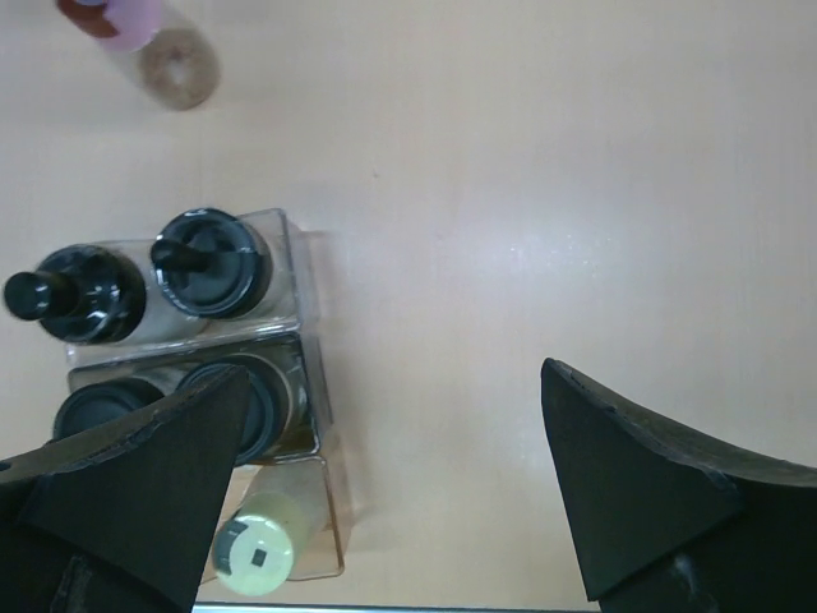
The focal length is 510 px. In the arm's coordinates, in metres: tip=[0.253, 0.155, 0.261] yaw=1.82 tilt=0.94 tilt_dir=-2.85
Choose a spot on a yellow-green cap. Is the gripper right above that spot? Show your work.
Yellow-green cap: at (259, 545)
Going straight down, the gripper lands at: (422, 356)
Error right in the image ≈ -0.087 m
Error up in the image ≈ -0.101 m
Image right, in the arm's axes = (cos(yaw), sin(yaw)) = (cos(1.82), sin(1.82)) = (-0.247, 0.969)
Image up, in the arm's axes = (-sin(yaw), cos(yaw)) = (-0.969, -0.247)
Move = error right · image right + error up · image up = -0.087 · (-0.247, 0.969) + (-0.101) · (-0.969, -0.247) = (0.119, -0.059) m
New position = tip + move = (0.253, 0.155) + (0.119, -0.059) = (0.372, 0.096) m
Length of the move = √(0.119² + (-0.059)²) = 0.133 m
Lined up (within 0.02 m)? 0.133 ≥ 0.02, so no
